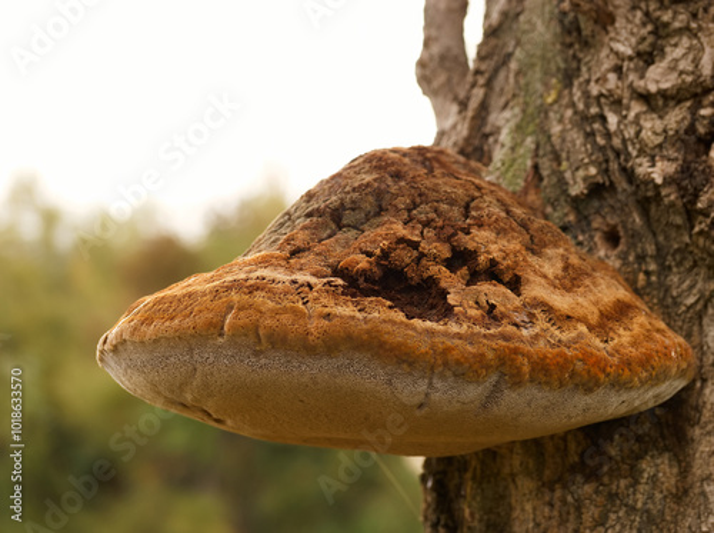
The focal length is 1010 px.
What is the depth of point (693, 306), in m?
0.437
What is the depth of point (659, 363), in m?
0.378
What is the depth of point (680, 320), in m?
0.438
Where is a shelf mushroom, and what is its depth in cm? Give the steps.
Pixel: (401, 323)
Endpoints: (102, 340), (659, 319)
Apparent size = √((659 − 102)² + (340 − 319)²) = 557 px
Real size ≈ 20.0 cm
Depth = focal length × real size / apparent size = 1010 × 20.0 / 557 = 36.3 cm
